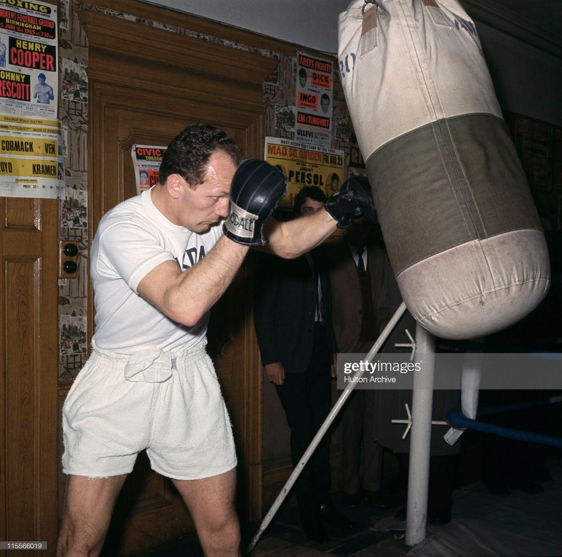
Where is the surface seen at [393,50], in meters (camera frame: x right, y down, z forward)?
(0.31, -0.62, 1.70)

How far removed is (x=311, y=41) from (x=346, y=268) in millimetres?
1402

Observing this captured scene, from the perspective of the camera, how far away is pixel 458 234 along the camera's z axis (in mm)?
1595

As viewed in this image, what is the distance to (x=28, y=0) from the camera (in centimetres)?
259

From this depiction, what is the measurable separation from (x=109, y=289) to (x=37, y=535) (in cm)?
136

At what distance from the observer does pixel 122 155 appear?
298 cm

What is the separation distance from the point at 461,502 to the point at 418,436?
1.02m

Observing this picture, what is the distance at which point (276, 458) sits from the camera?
3668 mm

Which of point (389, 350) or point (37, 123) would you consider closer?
point (37, 123)

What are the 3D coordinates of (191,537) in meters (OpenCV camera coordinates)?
(-0.47, 1.36, 3.28)

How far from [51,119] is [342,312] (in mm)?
1868

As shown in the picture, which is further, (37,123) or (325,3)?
(325,3)

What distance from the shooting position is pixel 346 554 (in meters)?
3.04

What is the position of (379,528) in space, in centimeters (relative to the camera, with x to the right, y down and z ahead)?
(52, 134, 334)

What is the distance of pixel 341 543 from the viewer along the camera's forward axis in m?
3.17

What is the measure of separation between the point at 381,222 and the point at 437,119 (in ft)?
1.02

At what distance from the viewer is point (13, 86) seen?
8.48 ft

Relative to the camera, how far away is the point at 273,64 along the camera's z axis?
354cm

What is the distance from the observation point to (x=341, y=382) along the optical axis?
3.78m

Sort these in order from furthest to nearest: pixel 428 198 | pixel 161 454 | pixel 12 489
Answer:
pixel 12 489 → pixel 161 454 → pixel 428 198

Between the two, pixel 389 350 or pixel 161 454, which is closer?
pixel 161 454

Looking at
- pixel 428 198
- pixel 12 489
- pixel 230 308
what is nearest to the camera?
pixel 428 198

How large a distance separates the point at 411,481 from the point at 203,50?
2360 mm
